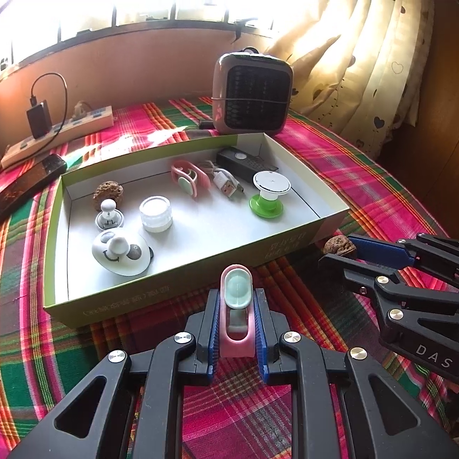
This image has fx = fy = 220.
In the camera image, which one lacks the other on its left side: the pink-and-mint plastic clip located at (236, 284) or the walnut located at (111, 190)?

The walnut.

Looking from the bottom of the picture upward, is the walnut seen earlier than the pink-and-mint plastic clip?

No.

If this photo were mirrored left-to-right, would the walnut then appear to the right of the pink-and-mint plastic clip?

Yes.

